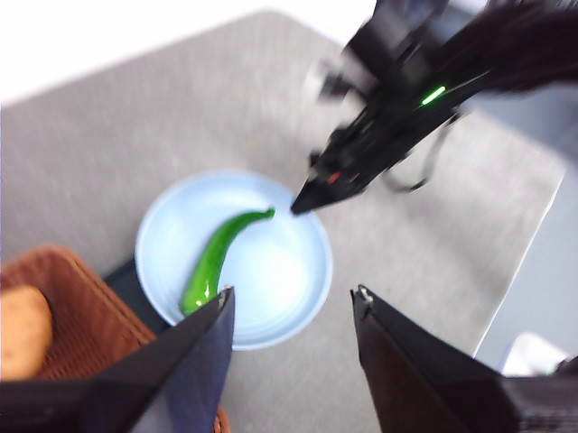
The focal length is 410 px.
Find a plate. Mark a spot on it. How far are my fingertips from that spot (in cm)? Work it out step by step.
Where the fingertips would meet: at (295, 299), depth ≈ 13.3 cm
Plate: at (280, 280), depth ≈ 52.3 cm
Forward = object depth - fingertip depth = 52.3 - 13.3 = 39.0 cm
Right of the fingertips ≈ -2.0 cm
Down from the fingertips ≈ 5.4 cm
Total distance = √(forward² + right² + down²) = √(39.0² + (-2.0)² + 5.4²) = 39.4 cm
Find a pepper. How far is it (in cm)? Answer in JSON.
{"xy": [218, 258], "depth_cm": 48.4}
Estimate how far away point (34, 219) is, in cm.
53.6
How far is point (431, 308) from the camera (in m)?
0.55
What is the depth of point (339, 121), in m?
0.78
